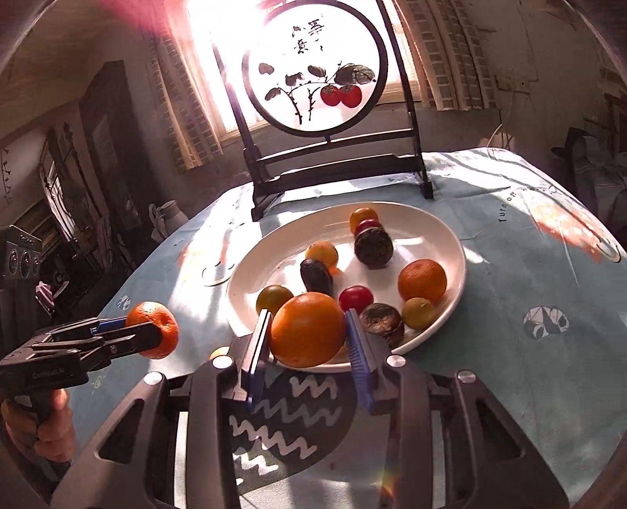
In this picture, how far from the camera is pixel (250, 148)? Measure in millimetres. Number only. 482
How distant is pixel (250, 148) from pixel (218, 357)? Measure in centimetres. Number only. 49.6
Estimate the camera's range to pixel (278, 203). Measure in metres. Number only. 0.532
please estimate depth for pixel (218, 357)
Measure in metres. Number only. 0.079
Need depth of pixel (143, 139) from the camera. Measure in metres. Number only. 1.210
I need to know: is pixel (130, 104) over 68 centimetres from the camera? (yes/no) Yes.
